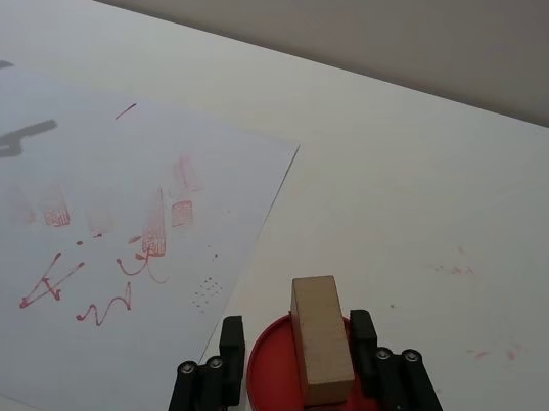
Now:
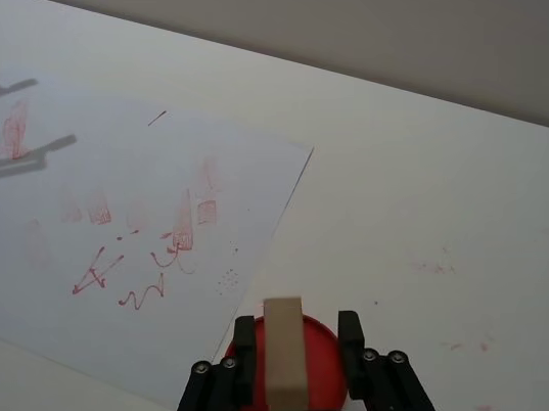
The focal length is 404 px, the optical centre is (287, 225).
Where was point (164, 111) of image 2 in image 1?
[134, 103]
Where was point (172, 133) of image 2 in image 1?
[143, 126]
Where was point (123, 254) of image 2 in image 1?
[83, 261]
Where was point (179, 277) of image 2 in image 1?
[150, 287]
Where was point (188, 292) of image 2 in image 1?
[161, 304]
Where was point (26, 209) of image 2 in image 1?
out of view
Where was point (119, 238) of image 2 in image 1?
[79, 243]
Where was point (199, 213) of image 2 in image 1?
[174, 213]
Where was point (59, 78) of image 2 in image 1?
[14, 67]
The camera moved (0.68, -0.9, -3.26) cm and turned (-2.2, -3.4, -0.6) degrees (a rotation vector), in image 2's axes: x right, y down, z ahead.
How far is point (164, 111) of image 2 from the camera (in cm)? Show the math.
Same point in image 1: (134, 103)
Lens distortion: small
Corrected for the turn = (134, 103) rotated by (2.2, 3.4, 0.6) degrees = (160, 87)
Shift in y = 87 - 111 = -24 px
Pixels from centre = 87 - 225 = -138 px
Depth = (focal length * move down - pixels from centre * move ahead) / shift = (404 * (-0.9) - (-138) * (-3.26)) / (-24) = (-363.6 - 449.88) / (-24) = -813.48 / (-24) = 33.9 cm
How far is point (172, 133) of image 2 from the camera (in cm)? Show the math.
Same point in image 1: (143, 126)
Lens distortion: small
Corrected for the turn = (143, 126) rotated by (2.2, 3.4, 0.6) degrees = (169, 110)
Shift in y = 110 - 133 = -23 px
Pixels from centre = 110 - 225 = -115 px
Depth = (focal length * move down - pixels from centre * move ahead) / shift = (404 * (-0.9) - (-115) * (-3.26)) / (-23) = (-363.6 - 374.9) / (-23) = -738.5 / (-23) = 32.1 cm
